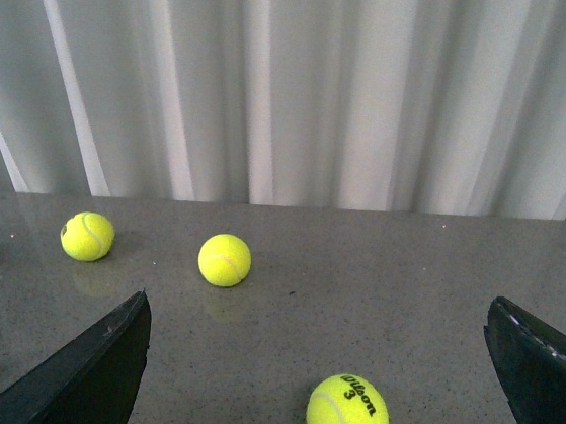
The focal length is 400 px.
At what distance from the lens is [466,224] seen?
2.269 feet

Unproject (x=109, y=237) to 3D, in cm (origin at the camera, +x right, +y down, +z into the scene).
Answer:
(-24.6, 3.6, 56.8)

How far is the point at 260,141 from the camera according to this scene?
674 mm

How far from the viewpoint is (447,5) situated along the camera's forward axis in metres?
0.576

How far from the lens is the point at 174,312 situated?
48.7 centimetres

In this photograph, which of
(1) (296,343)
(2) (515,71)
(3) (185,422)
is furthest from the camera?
(2) (515,71)

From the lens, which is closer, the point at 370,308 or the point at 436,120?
the point at 370,308

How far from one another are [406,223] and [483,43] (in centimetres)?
29.6

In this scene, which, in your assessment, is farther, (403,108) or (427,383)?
(403,108)

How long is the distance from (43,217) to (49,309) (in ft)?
0.801

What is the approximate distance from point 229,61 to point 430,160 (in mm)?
379

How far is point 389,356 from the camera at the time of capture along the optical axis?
0.437 metres

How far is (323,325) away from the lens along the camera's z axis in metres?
0.474

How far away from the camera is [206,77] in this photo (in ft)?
2.063

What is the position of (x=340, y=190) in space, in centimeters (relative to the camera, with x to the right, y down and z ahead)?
(10.4, -3.8, 73.4)

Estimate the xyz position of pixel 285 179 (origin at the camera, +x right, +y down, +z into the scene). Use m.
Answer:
(0.003, -0.057, 0.708)

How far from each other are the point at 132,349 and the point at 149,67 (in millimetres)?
638

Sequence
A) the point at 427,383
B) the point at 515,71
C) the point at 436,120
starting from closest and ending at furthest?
the point at 427,383 < the point at 515,71 < the point at 436,120

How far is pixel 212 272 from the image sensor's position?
510 millimetres

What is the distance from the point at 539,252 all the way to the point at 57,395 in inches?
27.82

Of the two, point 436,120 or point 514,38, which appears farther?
point 436,120

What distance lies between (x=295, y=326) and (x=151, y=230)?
12.00 inches

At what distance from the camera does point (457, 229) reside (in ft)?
2.223
